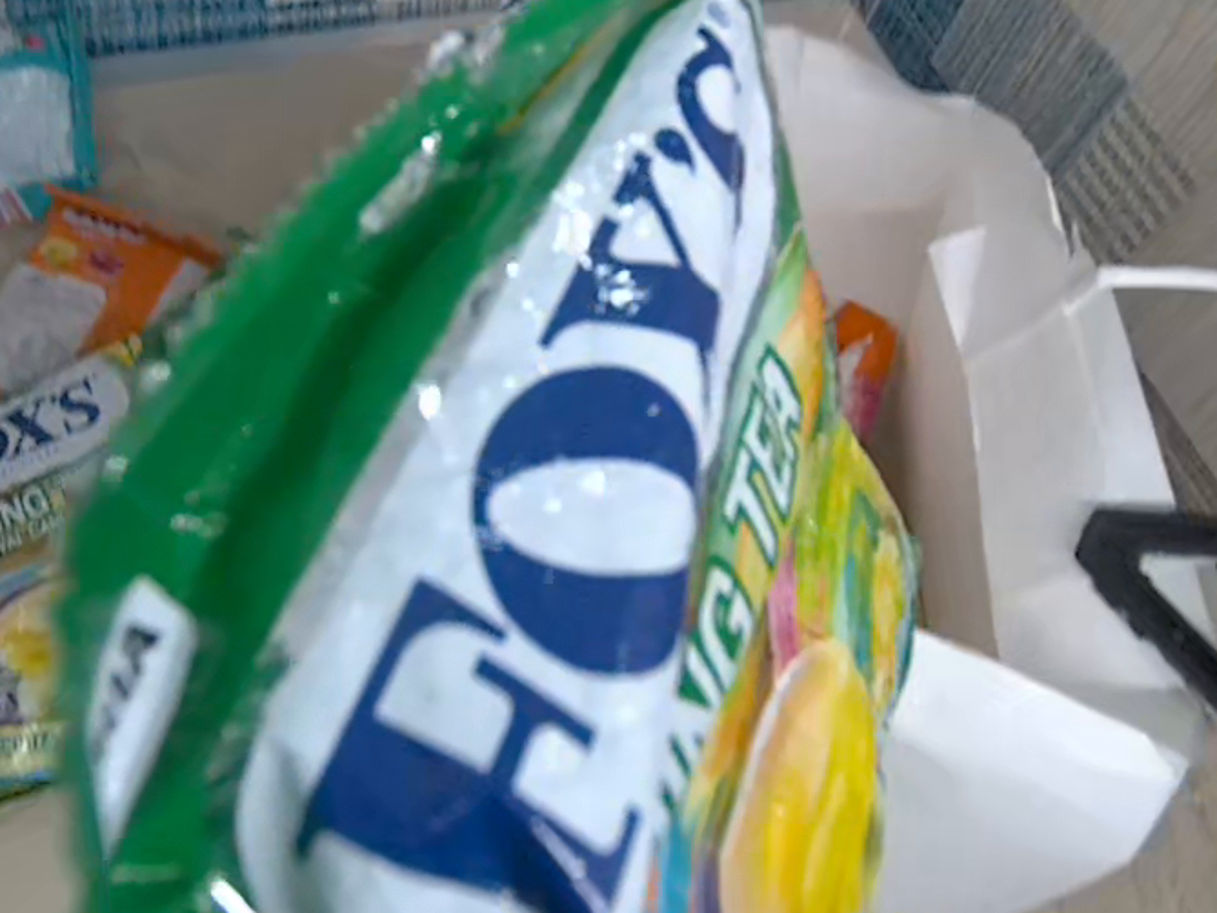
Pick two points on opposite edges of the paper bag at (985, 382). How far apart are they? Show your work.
Actual span: about 22.6 cm
Opposite edges: (958, 99), (1037, 905)
Span in pixels = sqrt((1037 - 958)^2 + (905 - 99)^2) = 810 px
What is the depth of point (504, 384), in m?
0.095
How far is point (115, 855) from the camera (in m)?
0.084
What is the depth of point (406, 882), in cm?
8.0
